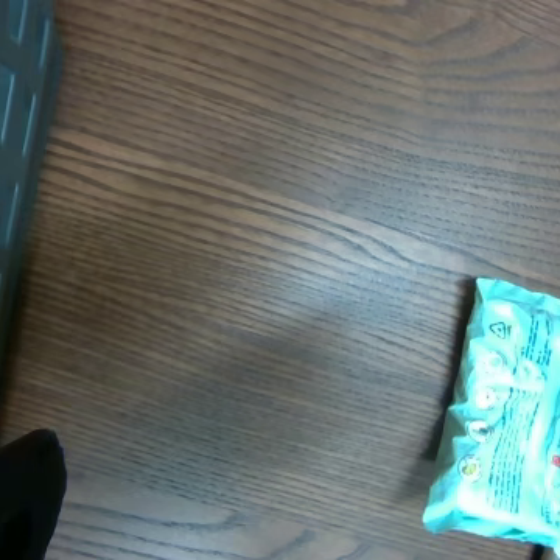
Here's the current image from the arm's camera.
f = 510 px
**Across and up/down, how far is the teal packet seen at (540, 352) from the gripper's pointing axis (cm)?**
Shift 10.9cm right and 6.9cm down.

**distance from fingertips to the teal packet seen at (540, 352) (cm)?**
Around 19.0cm to the teal packet seen at (540, 352).

